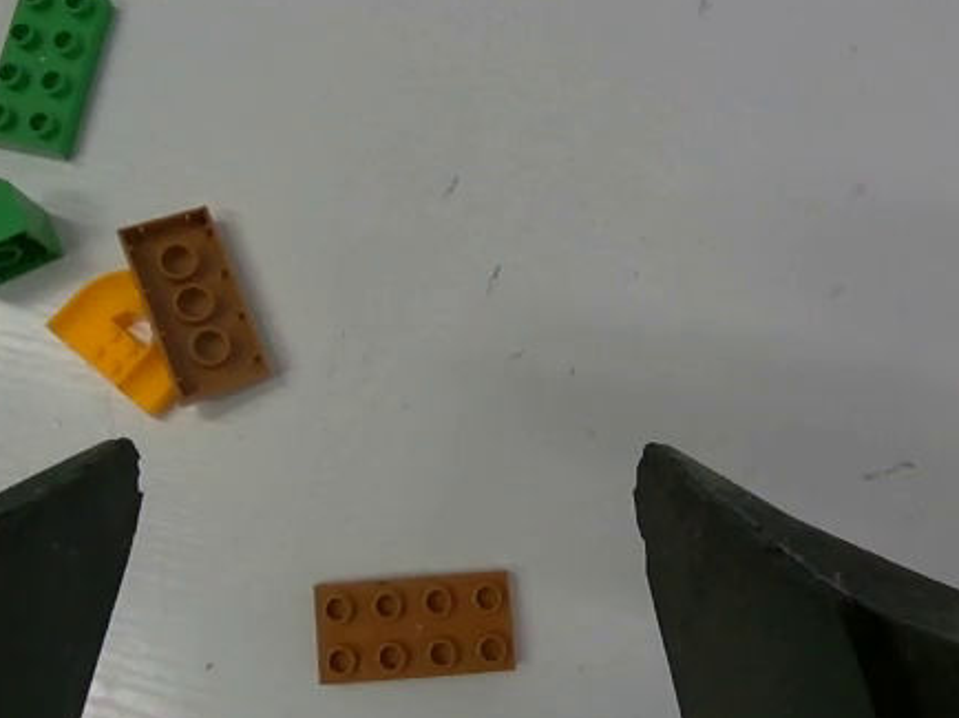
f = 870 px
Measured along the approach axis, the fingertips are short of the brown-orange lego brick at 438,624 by 3 cm.
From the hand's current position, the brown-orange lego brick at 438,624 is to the right.
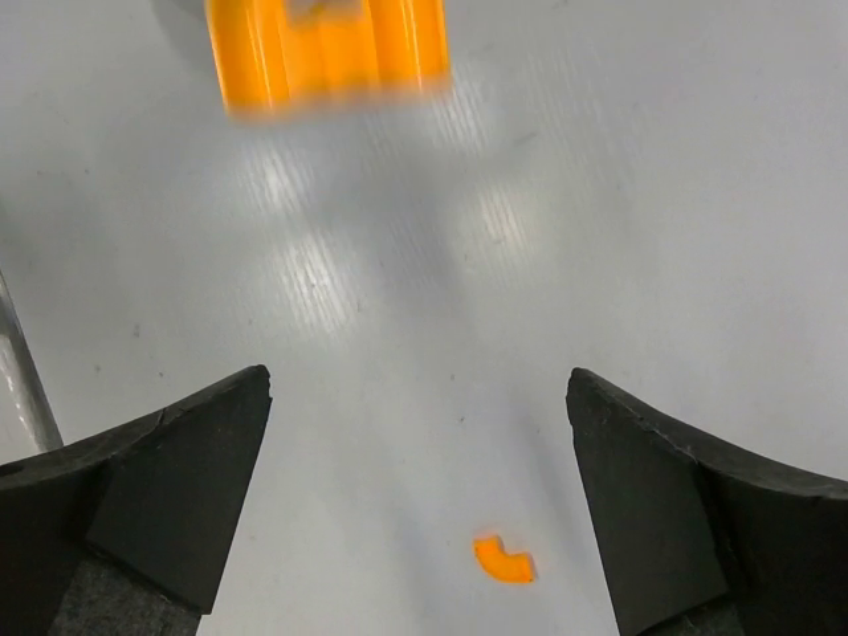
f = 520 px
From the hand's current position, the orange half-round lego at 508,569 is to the right.
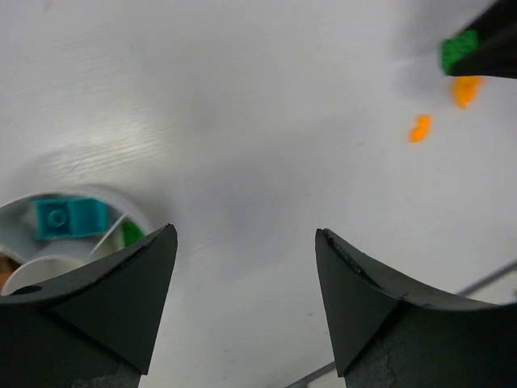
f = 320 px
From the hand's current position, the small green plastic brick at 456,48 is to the right.
